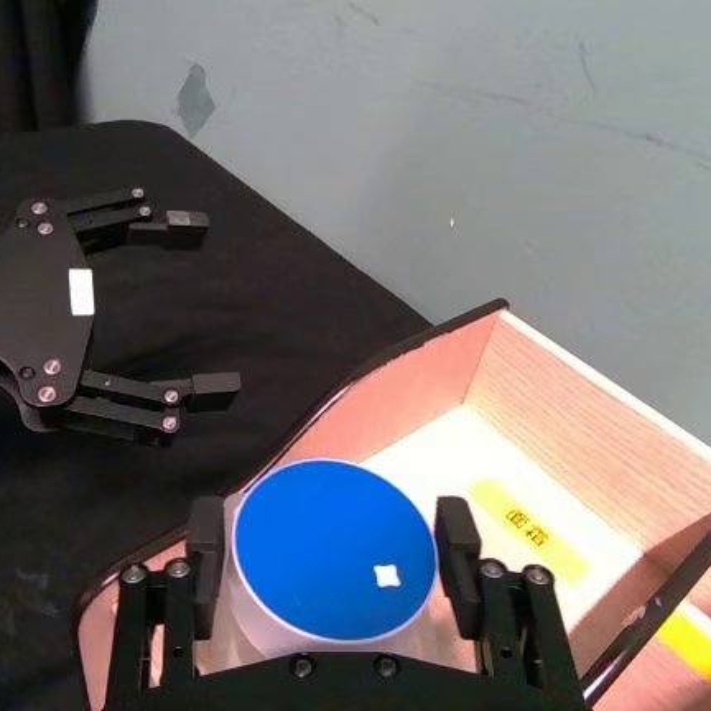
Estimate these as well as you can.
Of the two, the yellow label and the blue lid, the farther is the yellow label.
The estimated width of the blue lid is 0.04 metres.
